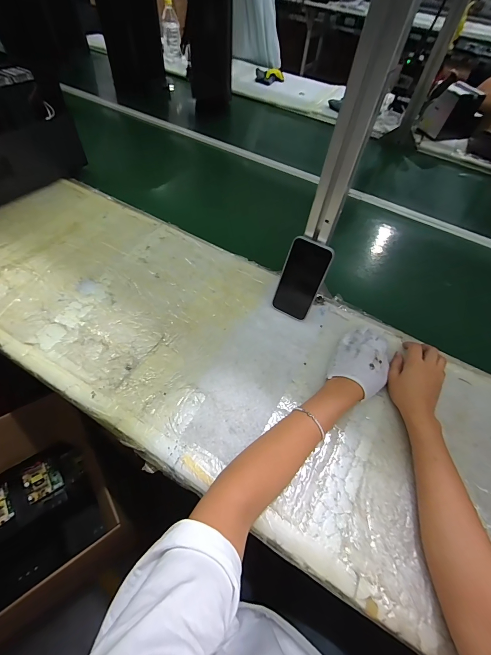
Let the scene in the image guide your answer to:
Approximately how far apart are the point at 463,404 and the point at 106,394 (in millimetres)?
574

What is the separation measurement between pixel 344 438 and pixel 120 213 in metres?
0.68

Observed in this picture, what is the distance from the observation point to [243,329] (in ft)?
1.81

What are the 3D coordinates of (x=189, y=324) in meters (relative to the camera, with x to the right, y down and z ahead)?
(-0.102, -0.005, 0.550)

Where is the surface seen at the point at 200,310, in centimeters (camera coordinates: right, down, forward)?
(-8.5, -3.1, 57.1)

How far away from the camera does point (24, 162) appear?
70.3 centimetres

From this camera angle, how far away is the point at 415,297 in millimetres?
882

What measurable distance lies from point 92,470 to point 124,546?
212mm

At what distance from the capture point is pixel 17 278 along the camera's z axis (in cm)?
58.7

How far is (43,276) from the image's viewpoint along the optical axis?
1.942 ft

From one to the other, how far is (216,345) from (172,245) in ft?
0.91

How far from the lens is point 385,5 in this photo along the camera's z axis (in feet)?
0.93

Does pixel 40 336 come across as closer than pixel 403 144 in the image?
Yes

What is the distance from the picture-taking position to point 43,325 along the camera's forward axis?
52.9 cm

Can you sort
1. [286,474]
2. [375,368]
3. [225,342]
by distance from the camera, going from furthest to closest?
[225,342] → [375,368] → [286,474]

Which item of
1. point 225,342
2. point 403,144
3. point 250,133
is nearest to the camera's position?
point 225,342

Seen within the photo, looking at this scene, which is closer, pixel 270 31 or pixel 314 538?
pixel 314 538

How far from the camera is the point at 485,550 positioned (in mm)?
341

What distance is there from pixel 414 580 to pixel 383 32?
23.82 inches

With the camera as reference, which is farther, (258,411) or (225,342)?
(225,342)

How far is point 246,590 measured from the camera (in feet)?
1.74

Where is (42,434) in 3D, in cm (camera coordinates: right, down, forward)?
(-59.5, 31.4, 88.1)

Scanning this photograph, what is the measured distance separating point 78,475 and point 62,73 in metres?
1.70
